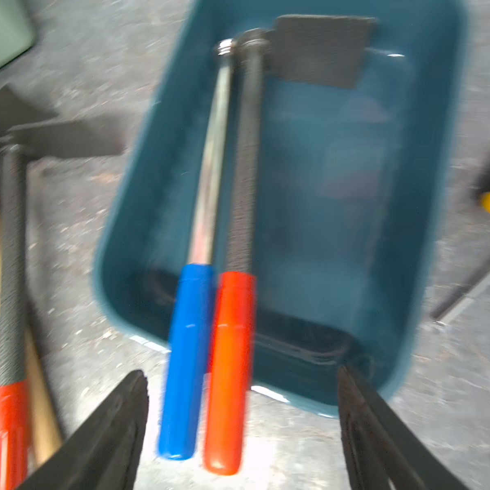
Question: how far left or right do the fingers have to go to be in line with the shallow teal-blue plastic tray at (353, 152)
Round it.
Answer: Right by 12 cm.

Question: How far to the left or right of where the gripper is pointing is the blue grip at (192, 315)? Round it.
Answer: Left by 3 cm.

Question: The shallow teal-blue plastic tray: how far in front of the fingers, along the direction the hand points? Round it.
Answer: 24 cm.

Question: Along the line the hand is pointing, how far ahead of the fingertips does the blue grip lie? Round it.
Answer: 9 cm.

Question: For the shallow teal-blue plastic tray, give the up-or-down offset from the gripper's boresight in the wrist image. Round it.
Answer: Up by 4 cm.

